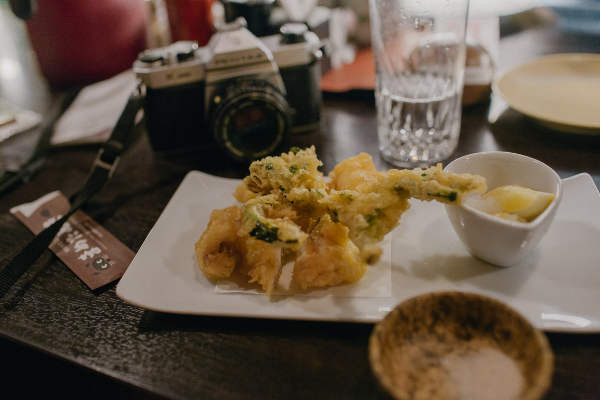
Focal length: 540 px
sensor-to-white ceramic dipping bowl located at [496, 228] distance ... 0.273 m
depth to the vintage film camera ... 0.407 m
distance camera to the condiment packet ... 0.361 m
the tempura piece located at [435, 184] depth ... 0.271 m
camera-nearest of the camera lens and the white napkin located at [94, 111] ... The camera lens
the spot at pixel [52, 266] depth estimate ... 0.345 m
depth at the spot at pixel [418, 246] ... 0.310 m
